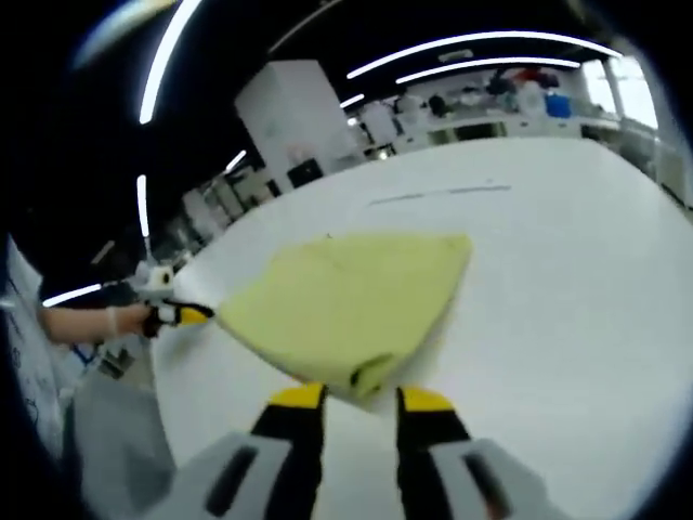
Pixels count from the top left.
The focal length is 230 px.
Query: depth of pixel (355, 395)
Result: 14.9 centimetres
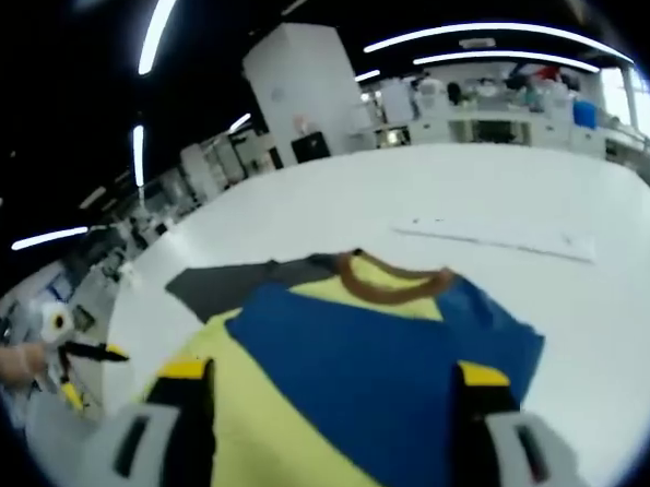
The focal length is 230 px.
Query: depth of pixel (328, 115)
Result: 241.1 centimetres
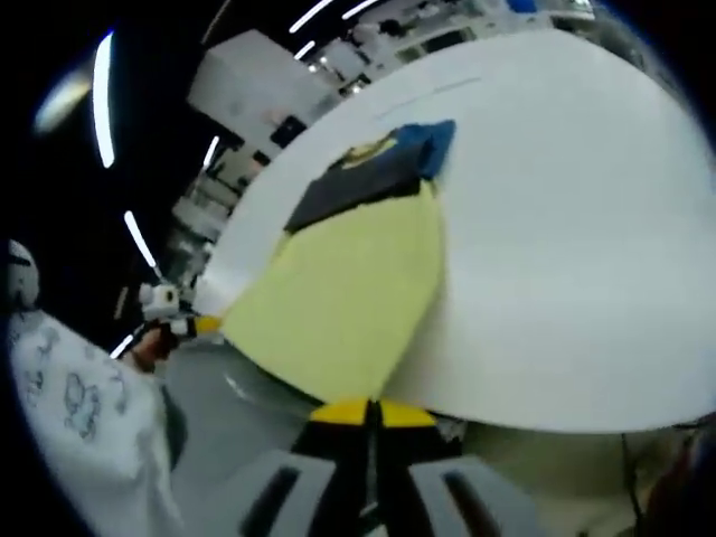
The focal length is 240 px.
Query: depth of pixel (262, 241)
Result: 58.6 centimetres
